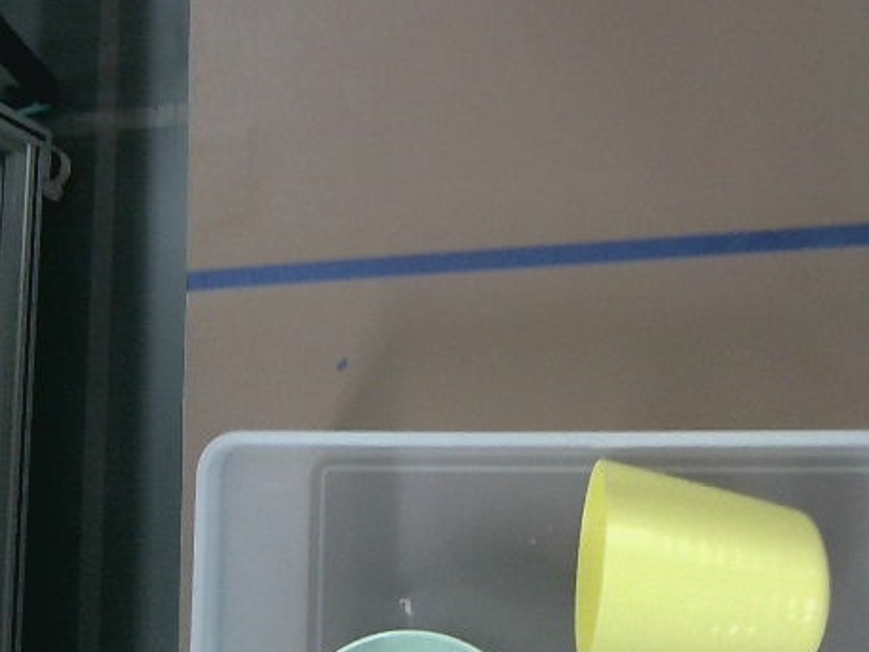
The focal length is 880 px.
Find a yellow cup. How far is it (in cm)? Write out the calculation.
Pixel: (702, 578)
Edge pixels: (579, 563), (828, 576)
Size in pixels = √((828 − 579)² + (576 − 563)²) = 249 px
Physical size ≈ 8.3 cm
Depth = focal length × physical size / size in pixels = 880 × 8.3 / 249 = 29.3 cm
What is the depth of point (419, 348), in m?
0.40
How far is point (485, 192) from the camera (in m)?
0.41
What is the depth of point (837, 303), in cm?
37.1
